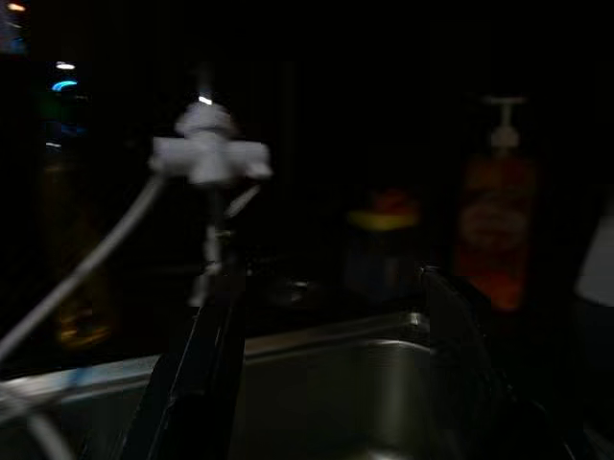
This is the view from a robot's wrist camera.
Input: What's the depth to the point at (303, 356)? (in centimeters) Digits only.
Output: 44.9
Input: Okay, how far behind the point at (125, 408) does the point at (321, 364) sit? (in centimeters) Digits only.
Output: 6.0
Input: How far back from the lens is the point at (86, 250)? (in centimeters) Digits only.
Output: 40.3
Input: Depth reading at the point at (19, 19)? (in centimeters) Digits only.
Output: 40.7
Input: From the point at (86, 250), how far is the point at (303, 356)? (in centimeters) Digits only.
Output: 26.3
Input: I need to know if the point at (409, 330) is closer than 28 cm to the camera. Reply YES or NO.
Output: NO
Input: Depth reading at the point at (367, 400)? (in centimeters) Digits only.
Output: 47.4
